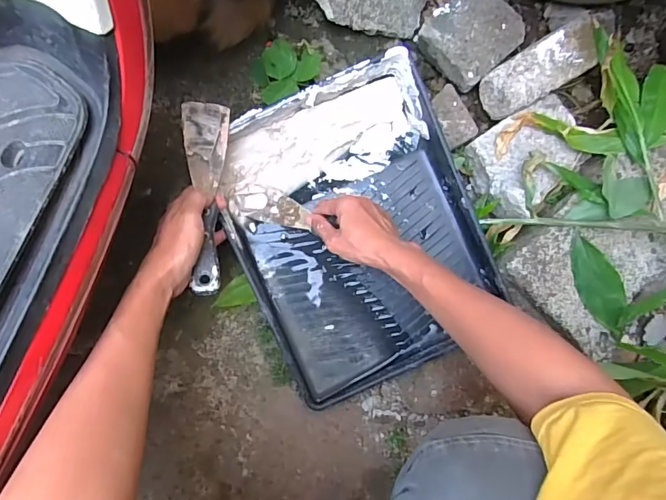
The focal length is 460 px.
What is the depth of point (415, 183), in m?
0.518
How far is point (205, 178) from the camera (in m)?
0.479
